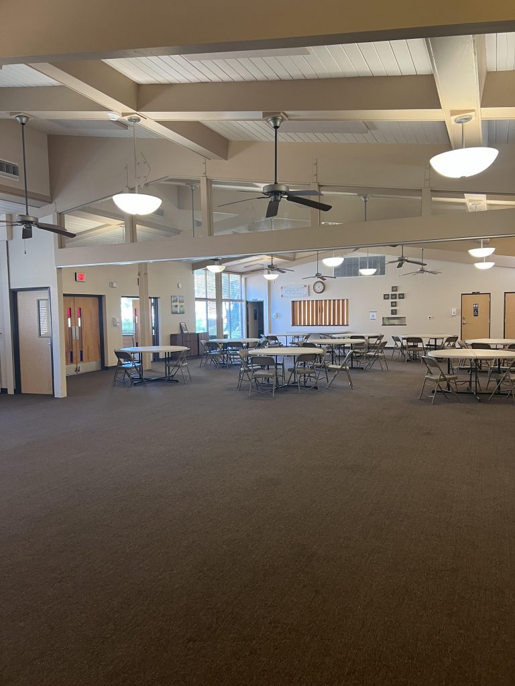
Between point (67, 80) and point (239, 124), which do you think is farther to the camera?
point (239, 124)

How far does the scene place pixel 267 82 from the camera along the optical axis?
4402mm

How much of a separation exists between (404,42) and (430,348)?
10145 mm

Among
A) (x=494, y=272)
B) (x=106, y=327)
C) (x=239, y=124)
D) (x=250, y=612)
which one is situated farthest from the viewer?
(x=494, y=272)

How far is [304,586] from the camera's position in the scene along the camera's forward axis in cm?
230

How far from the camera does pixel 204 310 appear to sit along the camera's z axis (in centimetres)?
1609

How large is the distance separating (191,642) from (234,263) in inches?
569

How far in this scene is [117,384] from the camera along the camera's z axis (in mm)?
9352

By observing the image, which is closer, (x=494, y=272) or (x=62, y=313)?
(x=62, y=313)

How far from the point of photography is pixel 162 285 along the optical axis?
1362cm

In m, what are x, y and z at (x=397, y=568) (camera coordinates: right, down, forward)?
(0.77, 1.24, 2.44)

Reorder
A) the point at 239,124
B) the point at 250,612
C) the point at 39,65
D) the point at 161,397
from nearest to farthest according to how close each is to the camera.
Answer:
the point at 250,612, the point at 39,65, the point at 239,124, the point at 161,397

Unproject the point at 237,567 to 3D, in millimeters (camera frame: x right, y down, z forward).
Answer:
(-115, 1259, 2490)

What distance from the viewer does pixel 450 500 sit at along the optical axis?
332 centimetres

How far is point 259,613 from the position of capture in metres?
2.10

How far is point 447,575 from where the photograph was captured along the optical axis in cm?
238

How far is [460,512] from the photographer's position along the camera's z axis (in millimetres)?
3109

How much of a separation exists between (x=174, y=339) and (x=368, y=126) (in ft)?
31.7

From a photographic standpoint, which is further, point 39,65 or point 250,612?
point 39,65

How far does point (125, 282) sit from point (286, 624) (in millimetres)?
11664

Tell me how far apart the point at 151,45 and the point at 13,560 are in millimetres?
2977

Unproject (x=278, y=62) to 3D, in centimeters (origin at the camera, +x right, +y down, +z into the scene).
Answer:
(19, -253, 400)

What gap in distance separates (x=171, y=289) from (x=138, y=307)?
1.33 meters
